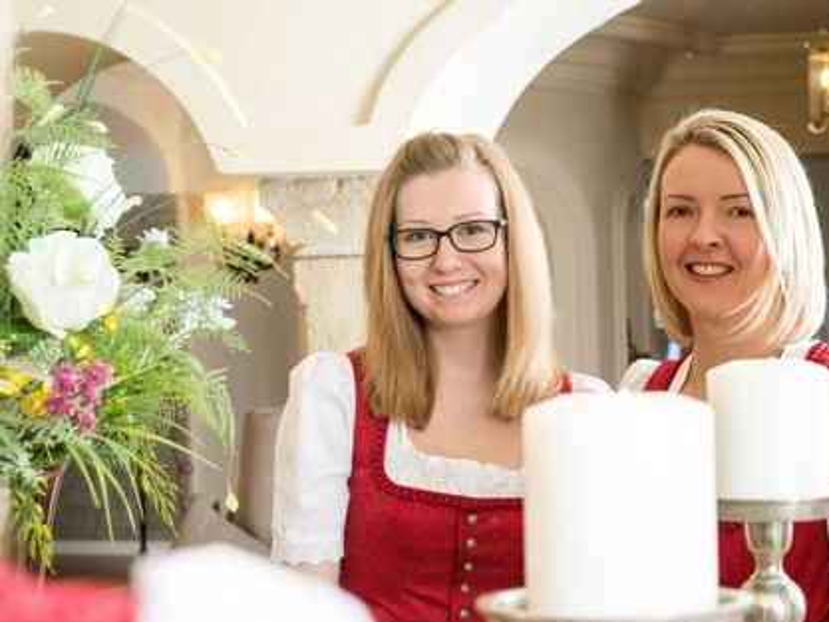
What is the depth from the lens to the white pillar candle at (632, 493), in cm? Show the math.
Opposite edges: (619, 391), (619, 619)
True size across the view ≈ 11.0 cm
Size in pixels = 619 − 391 = 228 px
Focal length ≈ 2270 px
Distance = focal length × true size ÷ size in pixels = 2270 × 11.0 ÷ 228 = 109.5 cm
